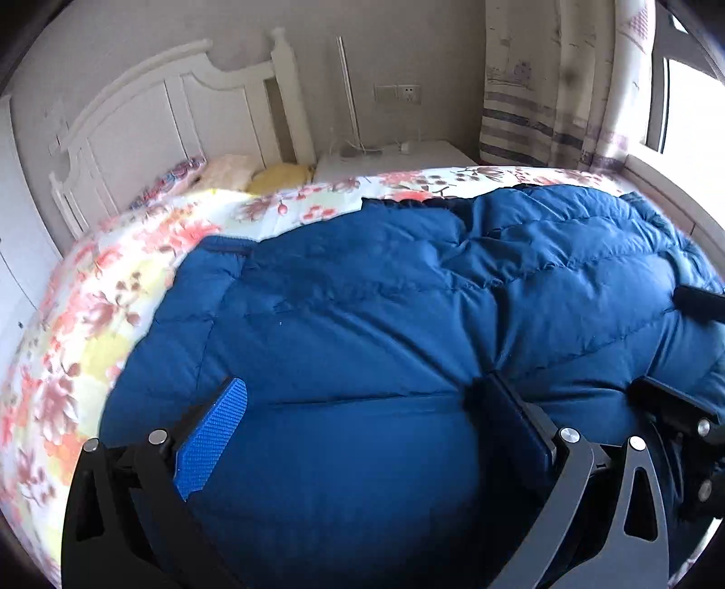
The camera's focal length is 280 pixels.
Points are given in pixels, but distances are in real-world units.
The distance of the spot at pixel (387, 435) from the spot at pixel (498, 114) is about 92.2 cm.
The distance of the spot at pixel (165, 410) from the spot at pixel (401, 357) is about 11.5 cm.
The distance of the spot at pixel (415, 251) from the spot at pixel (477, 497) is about 12.6 cm.
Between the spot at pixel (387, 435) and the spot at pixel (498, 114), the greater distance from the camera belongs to the spot at pixel (498, 114).
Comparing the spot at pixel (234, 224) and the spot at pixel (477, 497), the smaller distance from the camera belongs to the spot at pixel (477, 497).
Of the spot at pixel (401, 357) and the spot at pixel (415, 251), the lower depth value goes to the spot at pixel (401, 357).
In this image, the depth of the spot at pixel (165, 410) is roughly 10.1 cm.
